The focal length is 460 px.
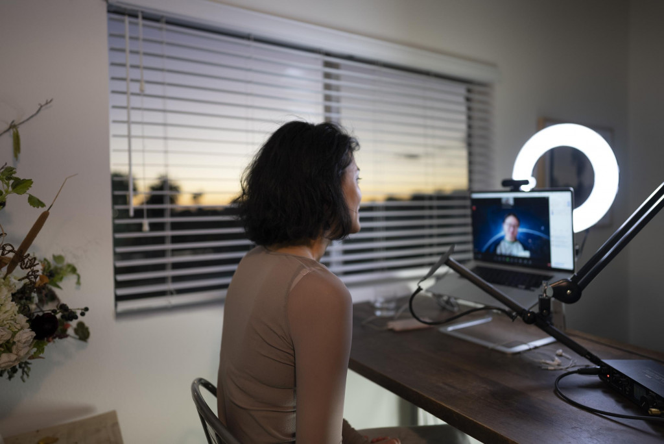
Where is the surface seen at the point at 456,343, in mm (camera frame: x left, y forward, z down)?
(-421, 1549, 412)

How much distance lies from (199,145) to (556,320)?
1.48 meters

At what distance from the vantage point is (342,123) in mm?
2145

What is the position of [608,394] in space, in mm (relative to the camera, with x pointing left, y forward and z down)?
(-674, 1114, 421)

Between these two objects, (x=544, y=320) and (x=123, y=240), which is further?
(x=123, y=240)

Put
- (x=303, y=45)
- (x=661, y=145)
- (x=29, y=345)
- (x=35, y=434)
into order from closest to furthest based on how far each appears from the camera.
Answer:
(x=29, y=345)
(x=35, y=434)
(x=303, y=45)
(x=661, y=145)

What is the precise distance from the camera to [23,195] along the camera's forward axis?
4.62 ft

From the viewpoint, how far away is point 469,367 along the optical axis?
1.33 metres

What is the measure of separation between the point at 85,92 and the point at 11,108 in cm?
21

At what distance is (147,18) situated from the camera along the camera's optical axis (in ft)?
5.42

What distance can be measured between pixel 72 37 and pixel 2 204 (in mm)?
668

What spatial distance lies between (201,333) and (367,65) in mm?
1409

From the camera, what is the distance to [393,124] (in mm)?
2297

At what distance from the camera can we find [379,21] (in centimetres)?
218

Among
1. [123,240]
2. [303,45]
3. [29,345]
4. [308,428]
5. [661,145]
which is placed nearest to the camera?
[308,428]

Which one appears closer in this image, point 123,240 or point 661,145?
point 123,240

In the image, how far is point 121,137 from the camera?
161 cm

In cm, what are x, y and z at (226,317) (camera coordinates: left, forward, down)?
(26, 112, 23)

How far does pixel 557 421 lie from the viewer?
998 millimetres

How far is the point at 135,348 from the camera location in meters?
1.61

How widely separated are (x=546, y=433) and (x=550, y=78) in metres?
2.52

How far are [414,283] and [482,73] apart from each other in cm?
122

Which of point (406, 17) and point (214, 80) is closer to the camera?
point (214, 80)
